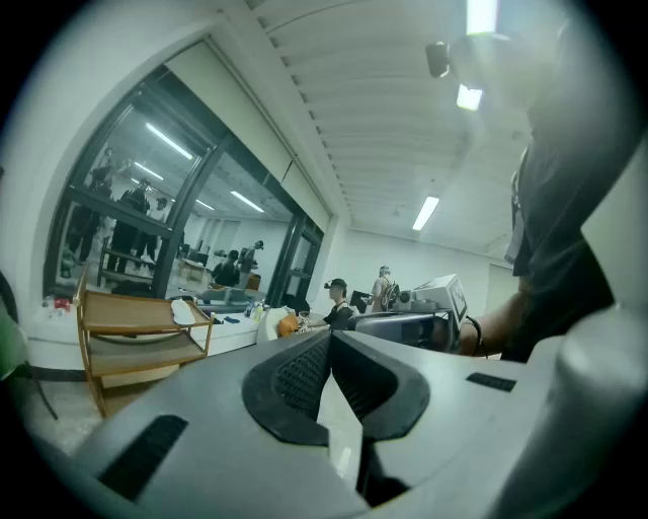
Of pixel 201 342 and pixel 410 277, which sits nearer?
pixel 201 342

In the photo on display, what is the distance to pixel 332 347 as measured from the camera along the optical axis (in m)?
0.102

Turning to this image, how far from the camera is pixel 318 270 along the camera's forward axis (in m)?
3.327

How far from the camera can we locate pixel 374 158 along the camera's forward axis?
77.36 inches

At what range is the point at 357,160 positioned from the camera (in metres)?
2.103

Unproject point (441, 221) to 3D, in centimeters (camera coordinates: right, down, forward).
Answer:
(245.7, -79.4, 276.7)

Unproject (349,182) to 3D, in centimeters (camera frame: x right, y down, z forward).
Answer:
(43.4, -142.9, 269.3)

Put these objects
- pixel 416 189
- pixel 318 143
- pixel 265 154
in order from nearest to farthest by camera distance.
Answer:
1. pixel 265 154
2. pixel 318 143
3. pixel 416 189

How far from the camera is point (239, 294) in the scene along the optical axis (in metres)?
2.013

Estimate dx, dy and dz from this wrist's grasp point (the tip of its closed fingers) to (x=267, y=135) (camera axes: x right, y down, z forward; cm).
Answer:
(-67.3, -144.6, 127.5)

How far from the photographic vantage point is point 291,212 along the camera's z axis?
8.573 ft

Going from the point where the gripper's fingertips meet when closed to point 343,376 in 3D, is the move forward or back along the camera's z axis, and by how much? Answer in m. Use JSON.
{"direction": "back", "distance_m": 0.020}

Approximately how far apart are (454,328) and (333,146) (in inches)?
98.58

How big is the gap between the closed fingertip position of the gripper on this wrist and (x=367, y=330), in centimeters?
5.3

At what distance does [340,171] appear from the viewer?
2460mm

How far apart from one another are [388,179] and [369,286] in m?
2.516

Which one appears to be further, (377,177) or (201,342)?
(377,177)

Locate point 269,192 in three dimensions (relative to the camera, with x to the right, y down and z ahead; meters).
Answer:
(-0.830, -0.972, 2.050)

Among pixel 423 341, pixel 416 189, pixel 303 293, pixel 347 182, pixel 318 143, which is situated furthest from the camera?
pixel 303 293

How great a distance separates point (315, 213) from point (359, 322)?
288.4 cm

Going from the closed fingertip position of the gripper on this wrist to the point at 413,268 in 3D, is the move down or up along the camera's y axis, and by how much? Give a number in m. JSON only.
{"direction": "down", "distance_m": 0.188}

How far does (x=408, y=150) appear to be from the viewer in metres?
1.618

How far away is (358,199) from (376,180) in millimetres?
722

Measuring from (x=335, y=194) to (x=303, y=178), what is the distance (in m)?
0.865

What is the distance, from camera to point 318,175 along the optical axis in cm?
224.1

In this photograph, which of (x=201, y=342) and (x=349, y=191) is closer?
(x=201, y=342)

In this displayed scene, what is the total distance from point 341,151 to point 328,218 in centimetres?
162.3
